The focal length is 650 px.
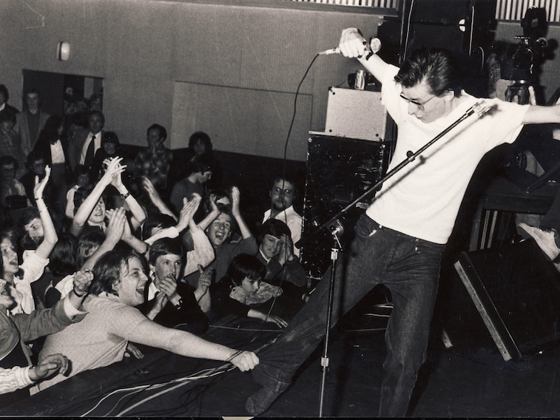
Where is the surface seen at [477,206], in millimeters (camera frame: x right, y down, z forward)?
(1275, -21, 4207)

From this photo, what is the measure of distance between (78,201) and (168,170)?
2.93 ft

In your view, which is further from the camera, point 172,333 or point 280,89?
point 280,89

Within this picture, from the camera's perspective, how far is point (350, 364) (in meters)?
3.70

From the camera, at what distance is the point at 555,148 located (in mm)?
4335

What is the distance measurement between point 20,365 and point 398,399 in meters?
1.90

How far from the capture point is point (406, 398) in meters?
2.64

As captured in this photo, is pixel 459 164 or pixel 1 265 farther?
pixel 1 265

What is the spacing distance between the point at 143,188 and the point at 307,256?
4.00ft

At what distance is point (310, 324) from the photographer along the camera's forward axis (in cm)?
278

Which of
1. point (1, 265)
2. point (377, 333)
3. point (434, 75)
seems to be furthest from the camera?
point (377, 333)

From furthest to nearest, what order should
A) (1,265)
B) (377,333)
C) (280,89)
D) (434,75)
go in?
(280,89) > (377,333) > (1,265) > (434,75)

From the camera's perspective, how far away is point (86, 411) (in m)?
3.11

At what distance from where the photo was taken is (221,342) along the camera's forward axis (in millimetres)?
3878

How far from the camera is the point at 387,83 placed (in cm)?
267

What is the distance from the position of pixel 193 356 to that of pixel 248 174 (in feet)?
6.02

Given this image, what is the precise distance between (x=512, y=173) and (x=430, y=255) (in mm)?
2016

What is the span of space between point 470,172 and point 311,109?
2408 millimetres

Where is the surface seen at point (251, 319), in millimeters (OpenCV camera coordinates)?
(-187, 711, 4223)

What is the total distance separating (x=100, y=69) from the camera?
4859 mm

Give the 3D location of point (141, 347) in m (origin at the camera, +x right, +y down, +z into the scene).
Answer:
(-0.78, 0.77, 3.68)

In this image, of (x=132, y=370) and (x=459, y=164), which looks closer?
(x=459, y=164)

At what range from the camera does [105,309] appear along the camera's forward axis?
3593 mm
